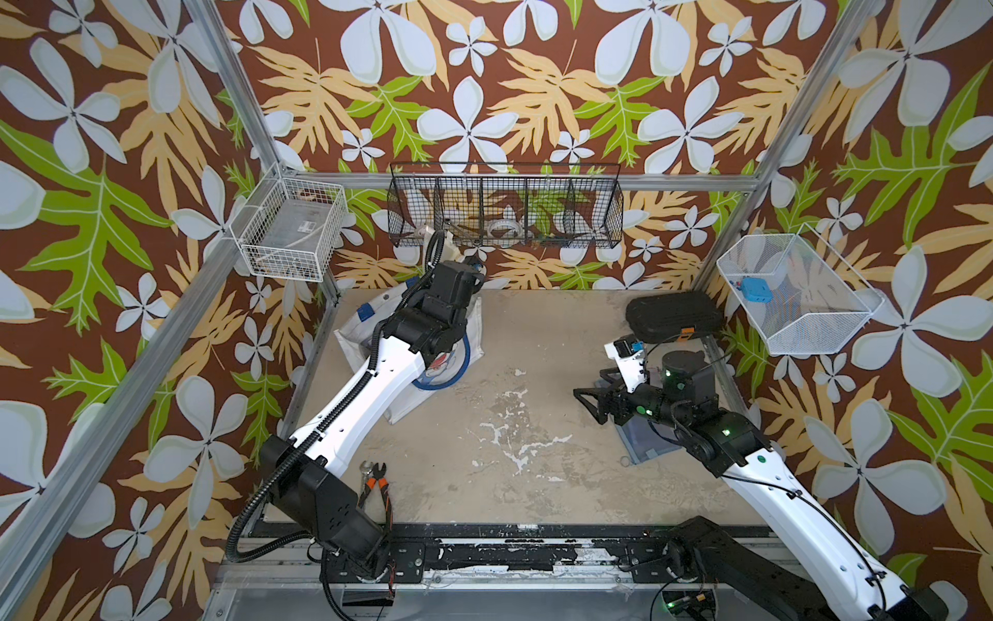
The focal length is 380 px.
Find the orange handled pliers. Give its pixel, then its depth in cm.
(378, 471), 87.2 cm
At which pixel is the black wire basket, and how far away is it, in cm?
(439, 204), 98.6 cm
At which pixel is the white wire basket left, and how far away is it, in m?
(293, 224), 0.881 m
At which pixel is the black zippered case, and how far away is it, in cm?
(678, 324), 107.6 cm
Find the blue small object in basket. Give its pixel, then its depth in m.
(753, 289), 0.873 m
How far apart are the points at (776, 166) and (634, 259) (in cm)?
39.8
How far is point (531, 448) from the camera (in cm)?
91.0
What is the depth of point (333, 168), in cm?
94.3
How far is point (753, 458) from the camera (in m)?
0.492
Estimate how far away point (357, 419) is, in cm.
45.2
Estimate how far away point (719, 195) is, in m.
1.010
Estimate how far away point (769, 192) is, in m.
0.946
